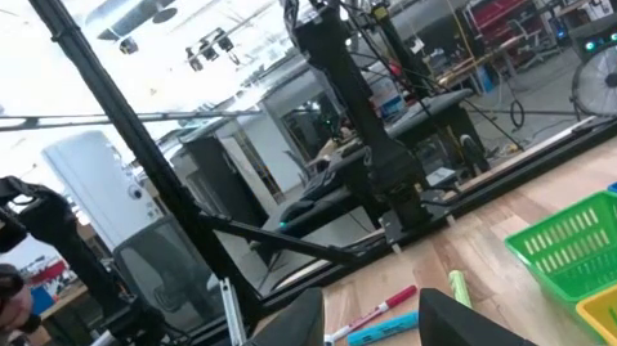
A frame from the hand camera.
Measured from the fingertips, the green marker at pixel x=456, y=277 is 17.0 inches away.
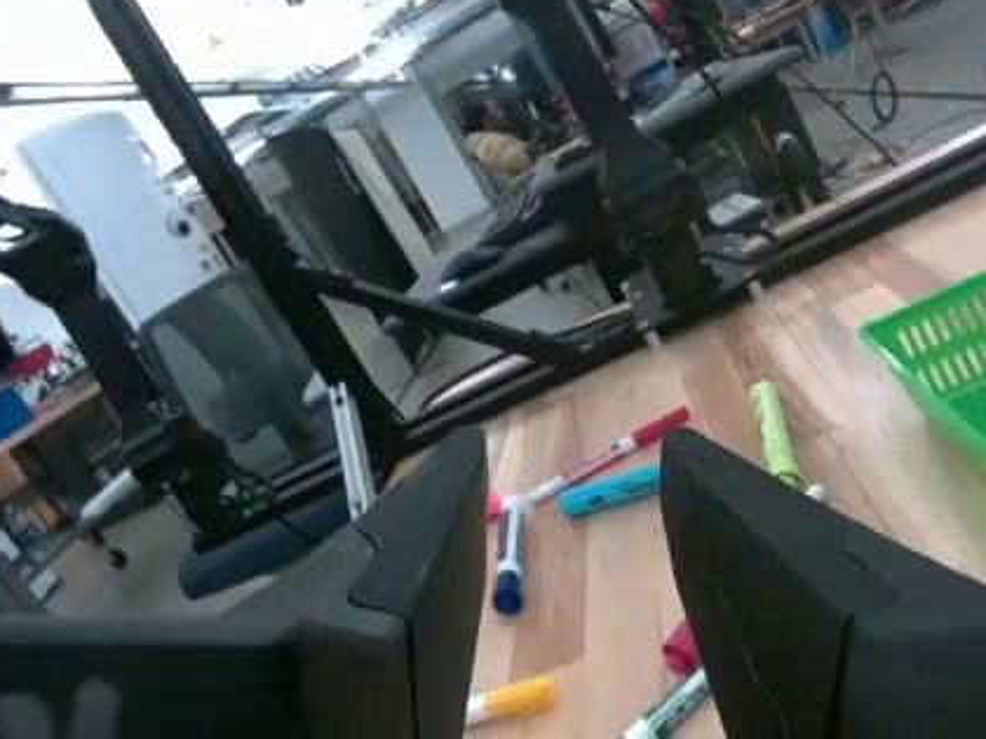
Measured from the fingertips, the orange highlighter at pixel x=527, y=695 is 12.4 inches away.
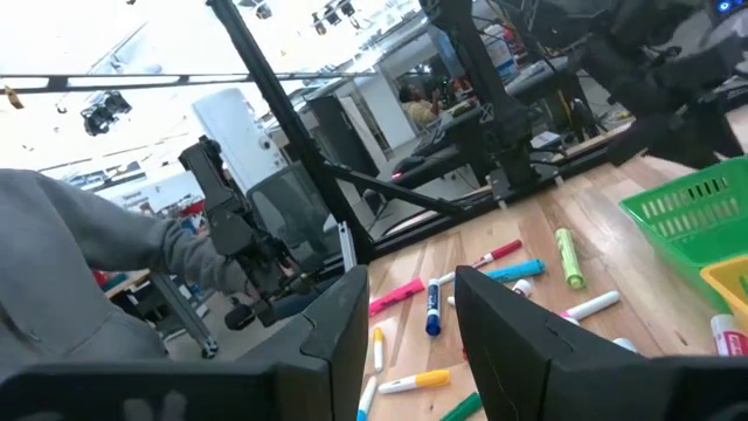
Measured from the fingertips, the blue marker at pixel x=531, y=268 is 15.6 inches away.
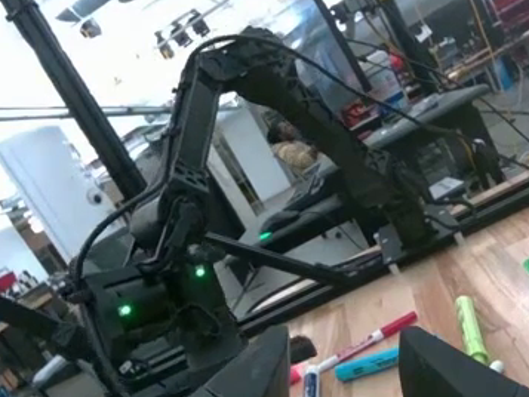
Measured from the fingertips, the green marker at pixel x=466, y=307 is 16.7 inches away.
